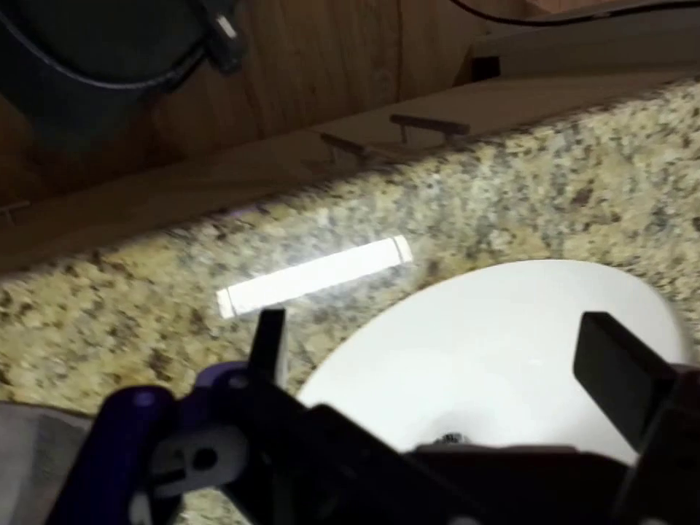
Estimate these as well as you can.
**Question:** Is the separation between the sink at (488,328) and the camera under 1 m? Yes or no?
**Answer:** yes

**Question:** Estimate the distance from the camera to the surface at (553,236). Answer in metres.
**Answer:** That's 0.449 m.

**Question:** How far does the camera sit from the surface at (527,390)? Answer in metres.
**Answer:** 0.538 m, roughly.

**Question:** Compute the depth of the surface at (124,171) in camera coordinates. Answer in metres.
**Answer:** Approximately 1.126 m.

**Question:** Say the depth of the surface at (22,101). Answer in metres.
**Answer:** Maybe 0.415 m.

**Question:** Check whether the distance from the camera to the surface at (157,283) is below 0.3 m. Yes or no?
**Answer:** no

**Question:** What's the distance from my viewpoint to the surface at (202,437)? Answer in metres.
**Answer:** About 0.110 m.

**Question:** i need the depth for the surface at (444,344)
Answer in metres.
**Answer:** Somewhere near 0.480 m.

